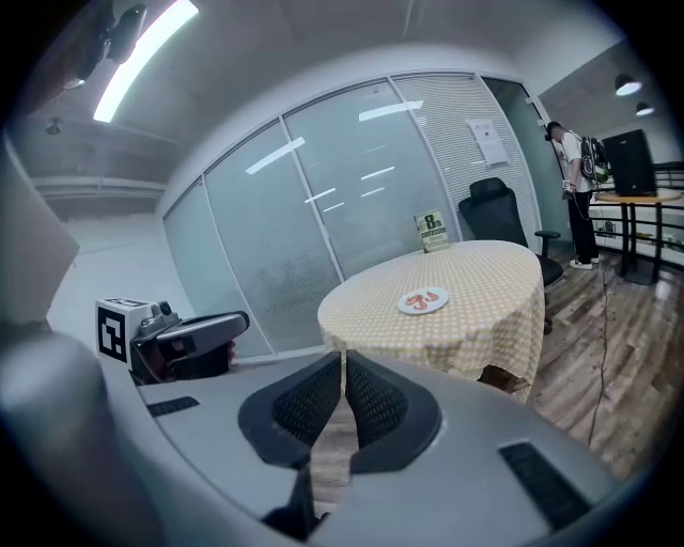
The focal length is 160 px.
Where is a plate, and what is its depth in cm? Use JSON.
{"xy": [422, 301], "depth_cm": 43.4}
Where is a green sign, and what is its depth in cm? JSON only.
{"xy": [430, 231], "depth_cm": 91.2}
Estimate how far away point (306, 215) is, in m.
1.305
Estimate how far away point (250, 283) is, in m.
1.521
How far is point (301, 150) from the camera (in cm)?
118.3
